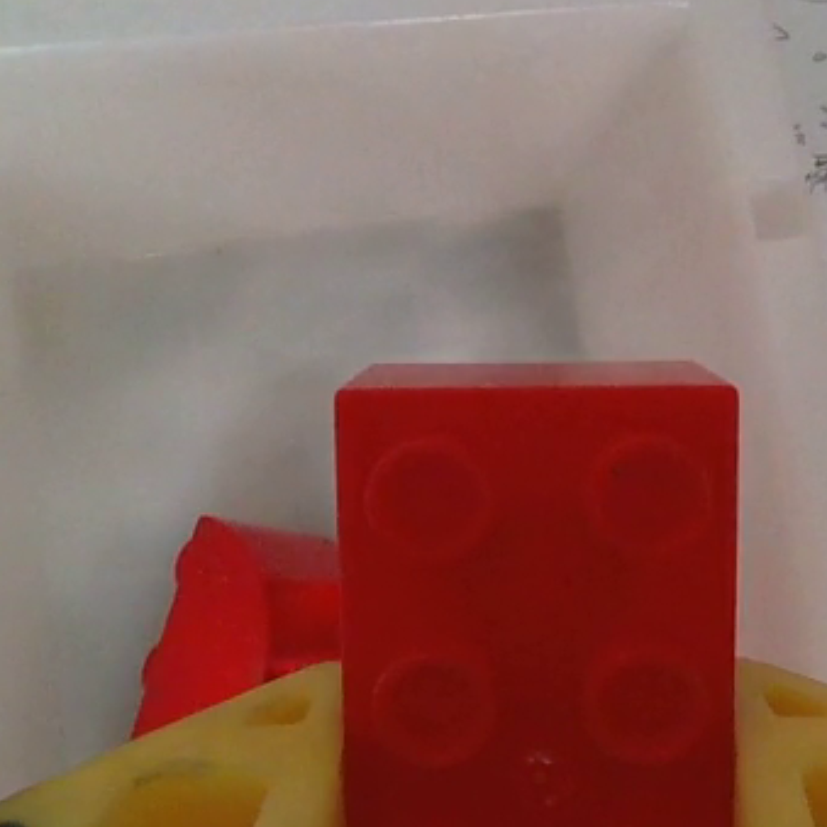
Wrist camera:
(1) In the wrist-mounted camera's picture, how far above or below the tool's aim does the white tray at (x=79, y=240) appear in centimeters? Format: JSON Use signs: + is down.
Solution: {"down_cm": -2.4}
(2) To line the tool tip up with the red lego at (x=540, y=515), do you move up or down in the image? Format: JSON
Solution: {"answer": "up"}
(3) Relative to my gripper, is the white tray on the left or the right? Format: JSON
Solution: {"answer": "left"}
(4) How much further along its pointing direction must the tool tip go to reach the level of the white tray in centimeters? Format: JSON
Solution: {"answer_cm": 7.3}
